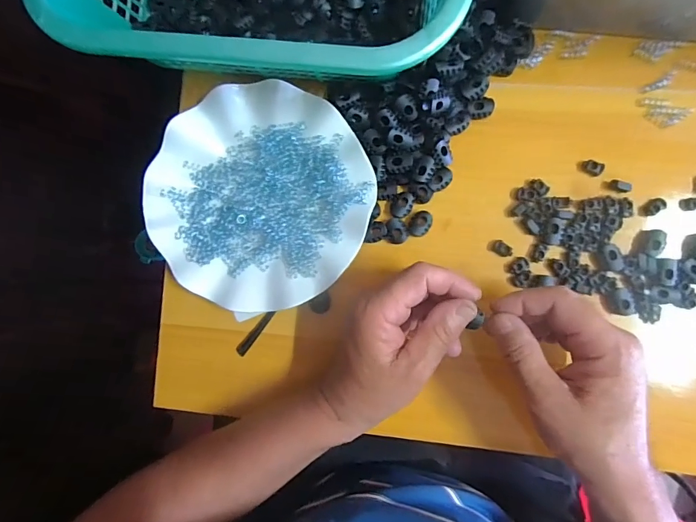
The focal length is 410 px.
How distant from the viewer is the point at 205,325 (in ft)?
1.170

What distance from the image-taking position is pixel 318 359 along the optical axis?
346 millimetres

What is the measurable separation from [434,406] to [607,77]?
11.98 inches

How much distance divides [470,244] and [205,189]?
0.750 ft

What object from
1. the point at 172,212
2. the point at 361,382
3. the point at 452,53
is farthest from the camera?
the point at 172,212

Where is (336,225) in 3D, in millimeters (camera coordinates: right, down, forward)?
(-9, -29, 334)

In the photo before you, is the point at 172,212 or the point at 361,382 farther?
the point at 172,212

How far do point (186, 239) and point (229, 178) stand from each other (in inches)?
2.47

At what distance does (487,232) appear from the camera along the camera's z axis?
33.8 centimetres

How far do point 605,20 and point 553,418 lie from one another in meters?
0.296

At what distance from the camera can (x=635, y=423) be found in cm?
23.8

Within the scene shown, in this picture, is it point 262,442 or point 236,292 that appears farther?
point 236,292

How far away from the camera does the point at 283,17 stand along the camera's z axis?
0.320 metres

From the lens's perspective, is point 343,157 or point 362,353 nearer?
point 362,353

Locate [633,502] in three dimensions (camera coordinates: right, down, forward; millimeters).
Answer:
(164, 139, 237)

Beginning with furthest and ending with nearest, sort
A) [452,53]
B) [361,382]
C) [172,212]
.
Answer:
1. [172,212]
2. [452,53]
3. [361,382]

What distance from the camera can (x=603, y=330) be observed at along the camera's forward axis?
0.242 metres

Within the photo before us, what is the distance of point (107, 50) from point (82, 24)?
0.075 feet

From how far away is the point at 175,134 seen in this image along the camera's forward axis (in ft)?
1.126

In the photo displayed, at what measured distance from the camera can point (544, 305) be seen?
26.1 centimetres

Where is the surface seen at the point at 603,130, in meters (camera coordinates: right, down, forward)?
(0.203, -0.103, 0.328)

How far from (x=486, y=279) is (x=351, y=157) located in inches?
5.82

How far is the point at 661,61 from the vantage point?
325 mm
